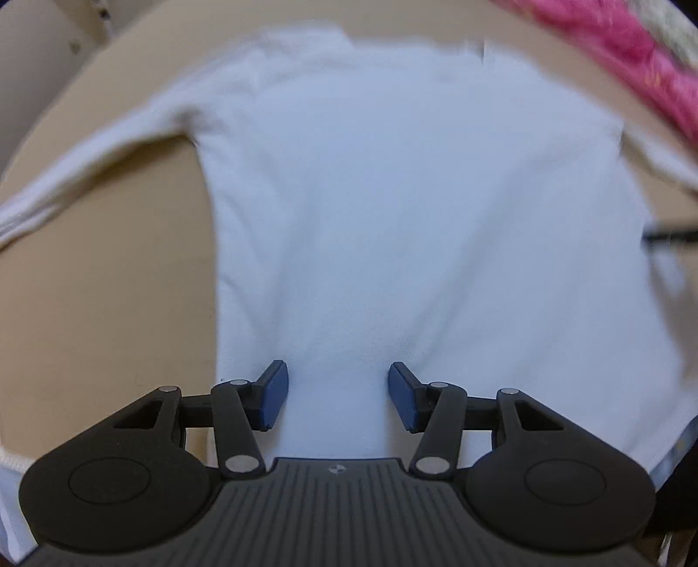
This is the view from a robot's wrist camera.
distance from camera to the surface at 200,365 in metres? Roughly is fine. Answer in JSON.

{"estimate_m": 0.14}

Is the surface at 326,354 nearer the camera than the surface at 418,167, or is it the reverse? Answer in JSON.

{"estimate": "surface at 326,354"}

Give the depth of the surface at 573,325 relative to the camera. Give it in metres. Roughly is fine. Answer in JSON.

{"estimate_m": 0.16}

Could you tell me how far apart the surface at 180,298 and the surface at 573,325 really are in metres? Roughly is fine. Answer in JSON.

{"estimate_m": 0.23}

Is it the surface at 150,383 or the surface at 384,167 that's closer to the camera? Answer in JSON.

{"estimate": "surface at 150,383"}

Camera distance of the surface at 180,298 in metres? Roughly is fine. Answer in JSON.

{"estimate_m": 0.16}

